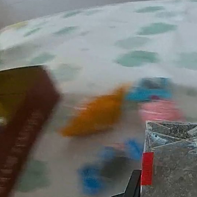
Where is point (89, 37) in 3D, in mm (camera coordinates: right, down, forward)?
(-23, -123, 454)

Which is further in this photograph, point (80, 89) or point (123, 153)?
point (80, 89)

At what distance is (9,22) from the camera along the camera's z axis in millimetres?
1840

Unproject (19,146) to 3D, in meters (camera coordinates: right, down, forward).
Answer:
(-0.100, 0.054, 0.263)

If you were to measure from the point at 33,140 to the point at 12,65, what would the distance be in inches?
10.88

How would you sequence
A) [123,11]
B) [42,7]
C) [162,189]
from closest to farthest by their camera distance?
[162,189]
[123,11]
[42,7]

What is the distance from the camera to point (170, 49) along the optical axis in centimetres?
32.7

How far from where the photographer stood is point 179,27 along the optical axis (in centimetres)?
37.3

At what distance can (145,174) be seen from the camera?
101 mm

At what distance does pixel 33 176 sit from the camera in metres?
0.234

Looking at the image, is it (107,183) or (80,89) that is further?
(80,89)

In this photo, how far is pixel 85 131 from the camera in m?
0.249

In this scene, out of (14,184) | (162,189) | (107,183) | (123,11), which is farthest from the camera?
(123,11)

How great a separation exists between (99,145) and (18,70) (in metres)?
0.181

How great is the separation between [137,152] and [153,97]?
0.194 feet

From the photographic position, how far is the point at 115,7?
562 millimetres

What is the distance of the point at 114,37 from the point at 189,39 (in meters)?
0.141

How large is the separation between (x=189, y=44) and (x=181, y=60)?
4.7 centimetres

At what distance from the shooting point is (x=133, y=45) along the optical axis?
0.369 metres

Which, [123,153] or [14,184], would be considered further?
[14,184]

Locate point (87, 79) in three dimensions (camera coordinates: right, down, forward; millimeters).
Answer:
(-17, -28, 335)

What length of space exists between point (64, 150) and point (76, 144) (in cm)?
1.6

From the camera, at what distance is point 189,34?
1.141 feet
